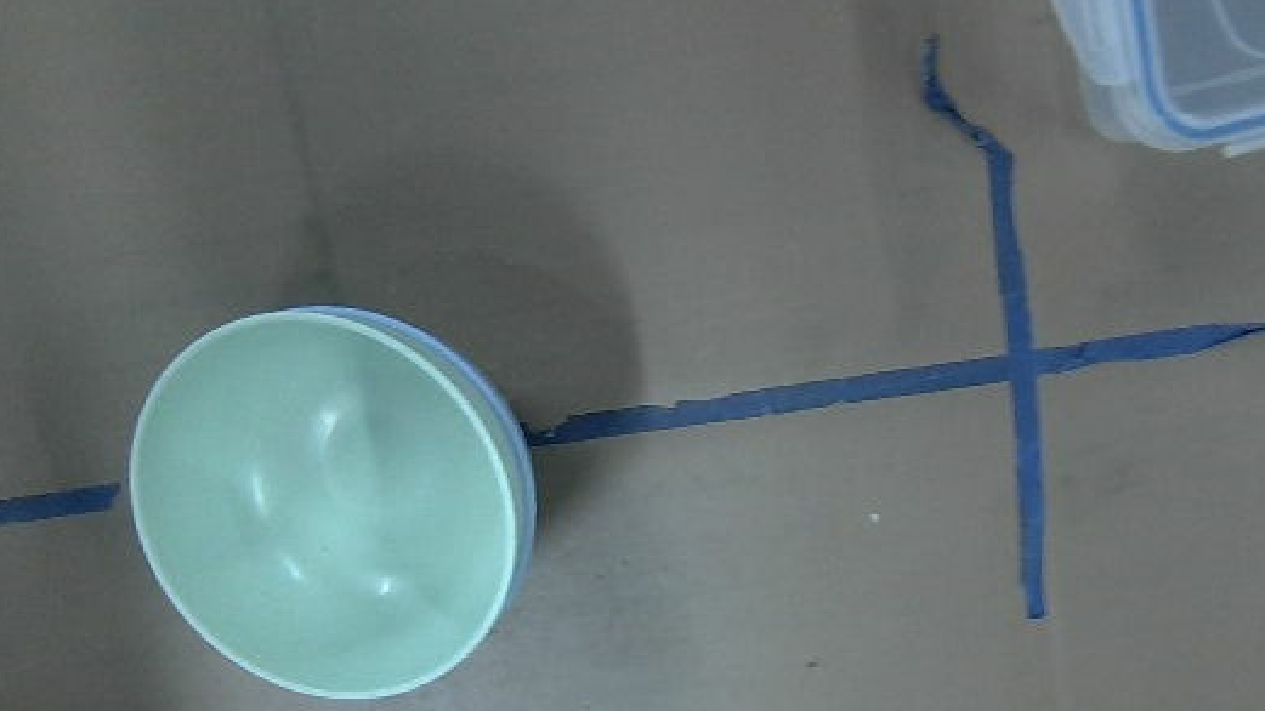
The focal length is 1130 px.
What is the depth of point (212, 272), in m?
0.422
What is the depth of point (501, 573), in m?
0.380
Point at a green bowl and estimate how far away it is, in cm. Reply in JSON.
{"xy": [331, 474], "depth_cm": 43.0}
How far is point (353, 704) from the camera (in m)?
0.462
